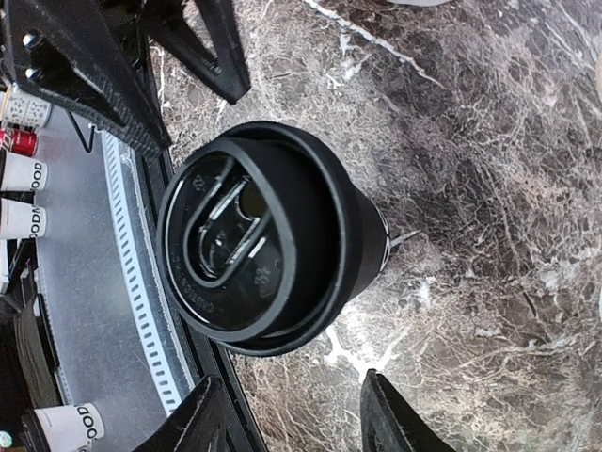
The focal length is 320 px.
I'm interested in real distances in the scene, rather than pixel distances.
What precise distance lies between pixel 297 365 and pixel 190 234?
15.5 cm

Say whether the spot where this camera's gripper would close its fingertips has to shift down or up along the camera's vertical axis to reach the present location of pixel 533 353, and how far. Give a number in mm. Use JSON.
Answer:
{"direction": "down", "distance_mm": 24}

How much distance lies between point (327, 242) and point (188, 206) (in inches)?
2.16

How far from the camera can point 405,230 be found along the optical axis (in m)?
0.193

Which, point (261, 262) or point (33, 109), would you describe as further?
point (33, 109)

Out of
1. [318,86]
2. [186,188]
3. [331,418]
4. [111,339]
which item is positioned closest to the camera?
[186,188]

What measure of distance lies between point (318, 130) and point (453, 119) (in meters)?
0.097

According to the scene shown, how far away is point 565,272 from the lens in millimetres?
139

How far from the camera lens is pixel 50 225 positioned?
50.3 cm

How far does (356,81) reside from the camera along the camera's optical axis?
8.44 inches

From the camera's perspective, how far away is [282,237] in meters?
0.088

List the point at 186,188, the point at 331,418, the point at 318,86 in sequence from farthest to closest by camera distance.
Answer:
the point at 318,86
the point at 331,418
the point at 186,188

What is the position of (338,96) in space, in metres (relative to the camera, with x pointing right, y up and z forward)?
(0.033, 0.095, 0.221)

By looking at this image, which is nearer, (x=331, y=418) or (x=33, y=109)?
(x=331, y=418)

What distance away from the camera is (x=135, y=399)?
0.328m

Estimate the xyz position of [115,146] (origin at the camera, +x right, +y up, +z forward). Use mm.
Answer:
(-235, 106, 374)

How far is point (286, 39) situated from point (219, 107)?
8.8 centimetres

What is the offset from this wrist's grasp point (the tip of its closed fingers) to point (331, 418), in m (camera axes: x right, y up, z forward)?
(0.028, -0.089, 0.114)

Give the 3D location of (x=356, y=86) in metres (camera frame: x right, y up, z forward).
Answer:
(0.046, 0.101, 0.214)

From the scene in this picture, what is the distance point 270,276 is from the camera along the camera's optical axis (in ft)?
0.310

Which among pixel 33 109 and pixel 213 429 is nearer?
pixel 213 429

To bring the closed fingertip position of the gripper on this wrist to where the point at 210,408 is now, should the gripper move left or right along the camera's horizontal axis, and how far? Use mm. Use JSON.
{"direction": "left", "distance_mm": 23}

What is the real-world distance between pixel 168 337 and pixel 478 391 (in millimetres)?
277

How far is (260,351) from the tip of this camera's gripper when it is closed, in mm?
18

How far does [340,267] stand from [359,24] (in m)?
0.213

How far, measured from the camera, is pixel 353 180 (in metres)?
0.213

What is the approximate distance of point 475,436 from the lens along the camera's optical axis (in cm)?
15.5
